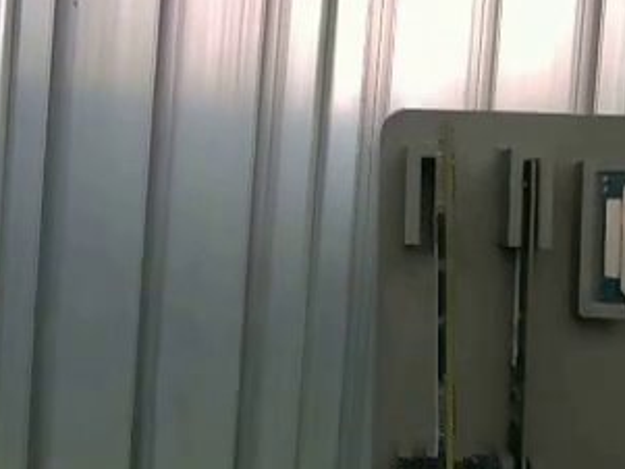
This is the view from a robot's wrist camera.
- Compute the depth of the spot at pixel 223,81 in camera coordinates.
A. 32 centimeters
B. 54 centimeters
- A.
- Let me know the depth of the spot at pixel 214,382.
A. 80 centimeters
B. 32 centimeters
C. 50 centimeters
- B.
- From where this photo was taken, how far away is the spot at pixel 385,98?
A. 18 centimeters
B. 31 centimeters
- B.
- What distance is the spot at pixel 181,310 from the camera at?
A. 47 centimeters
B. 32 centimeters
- B.
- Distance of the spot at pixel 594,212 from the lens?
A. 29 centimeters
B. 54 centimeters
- A.
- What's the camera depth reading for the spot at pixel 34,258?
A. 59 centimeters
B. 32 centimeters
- B.
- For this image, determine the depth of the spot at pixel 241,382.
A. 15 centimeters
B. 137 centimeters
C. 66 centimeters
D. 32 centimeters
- D.
